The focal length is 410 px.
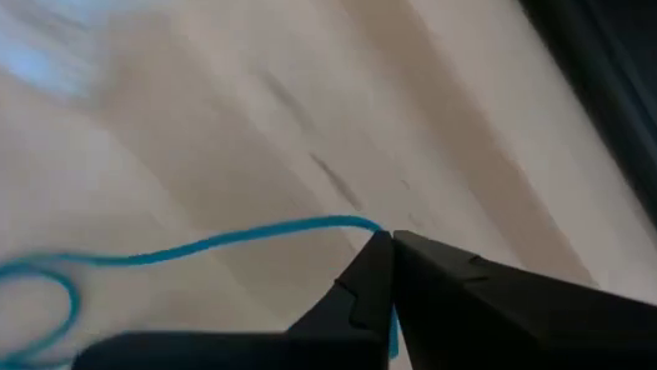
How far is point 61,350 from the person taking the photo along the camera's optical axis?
14.3 cm

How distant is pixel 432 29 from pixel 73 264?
172 millimetres

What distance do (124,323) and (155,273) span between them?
2.0 centimetres

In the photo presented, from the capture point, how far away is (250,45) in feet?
0.53

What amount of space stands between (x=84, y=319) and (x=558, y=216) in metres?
0.21

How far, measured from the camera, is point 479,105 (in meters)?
0.19

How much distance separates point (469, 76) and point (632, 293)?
0.15 meters

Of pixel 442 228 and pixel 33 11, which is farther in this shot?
pixel 442 228

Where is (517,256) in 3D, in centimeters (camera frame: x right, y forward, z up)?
(9.1, 19.0, -3.5)

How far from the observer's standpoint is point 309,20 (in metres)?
0.17

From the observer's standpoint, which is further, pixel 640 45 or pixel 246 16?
pixel 640 45

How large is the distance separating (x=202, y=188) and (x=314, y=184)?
0.141 feet

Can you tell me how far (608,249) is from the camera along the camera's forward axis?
8.08 inches

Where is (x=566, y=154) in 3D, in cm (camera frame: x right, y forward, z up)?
(12.1, 19.9, 1.6)

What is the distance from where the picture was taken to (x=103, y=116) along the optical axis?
0.482 ft

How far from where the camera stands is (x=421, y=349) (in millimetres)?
78

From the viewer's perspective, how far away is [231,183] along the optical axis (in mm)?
158

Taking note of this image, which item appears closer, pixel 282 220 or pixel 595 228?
pixel 282 220

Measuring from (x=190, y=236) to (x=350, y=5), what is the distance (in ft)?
0.38

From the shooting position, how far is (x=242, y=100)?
16.0cm

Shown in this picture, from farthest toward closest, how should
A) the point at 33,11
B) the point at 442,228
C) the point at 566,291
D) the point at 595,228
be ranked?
1. the point at 595,228
2. the point at 442,228
3. the point at 33,11
4. the point at 566,291

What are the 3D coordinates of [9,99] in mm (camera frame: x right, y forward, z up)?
(-107, 140, 29)

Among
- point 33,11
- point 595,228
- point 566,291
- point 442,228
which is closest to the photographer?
point 566,291
